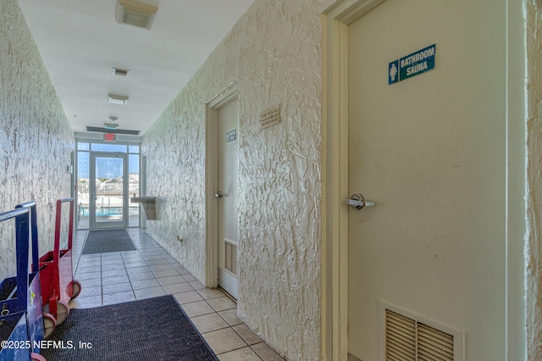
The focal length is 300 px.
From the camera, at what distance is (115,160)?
812cm

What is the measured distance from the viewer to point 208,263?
332 centimetres

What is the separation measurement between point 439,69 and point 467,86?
0.14 m

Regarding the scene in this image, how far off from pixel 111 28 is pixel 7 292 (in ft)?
7.17

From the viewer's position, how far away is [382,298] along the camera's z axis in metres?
1.37

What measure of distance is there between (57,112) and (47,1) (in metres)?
2.79

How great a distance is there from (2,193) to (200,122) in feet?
6.51

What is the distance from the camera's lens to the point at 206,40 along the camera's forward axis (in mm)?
2893

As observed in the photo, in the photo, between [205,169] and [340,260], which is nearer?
[340,260]

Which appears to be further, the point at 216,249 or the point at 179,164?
the point at 179,164

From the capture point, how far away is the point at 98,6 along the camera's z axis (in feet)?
7.65

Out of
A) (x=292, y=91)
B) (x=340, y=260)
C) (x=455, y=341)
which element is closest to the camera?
(x=455, y=341)

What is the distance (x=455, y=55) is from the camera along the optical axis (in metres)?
1.10

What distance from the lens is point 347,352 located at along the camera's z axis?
155 cm

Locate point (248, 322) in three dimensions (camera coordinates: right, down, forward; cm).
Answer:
(-18, 111, 238)

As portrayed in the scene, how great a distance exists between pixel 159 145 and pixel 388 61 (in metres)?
5.29

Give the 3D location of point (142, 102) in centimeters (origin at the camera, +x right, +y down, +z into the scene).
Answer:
(-212, -129, 500)

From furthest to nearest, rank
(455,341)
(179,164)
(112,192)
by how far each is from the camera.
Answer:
(112,192) > (179,164) > (455,341)

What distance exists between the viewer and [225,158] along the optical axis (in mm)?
3186

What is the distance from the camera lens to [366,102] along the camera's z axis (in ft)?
4.82

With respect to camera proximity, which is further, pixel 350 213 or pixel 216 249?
pixel 216 249

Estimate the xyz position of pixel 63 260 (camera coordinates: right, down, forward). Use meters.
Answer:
(-1.84, 0.71, 2.68)

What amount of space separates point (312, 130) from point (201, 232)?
2.29 metres
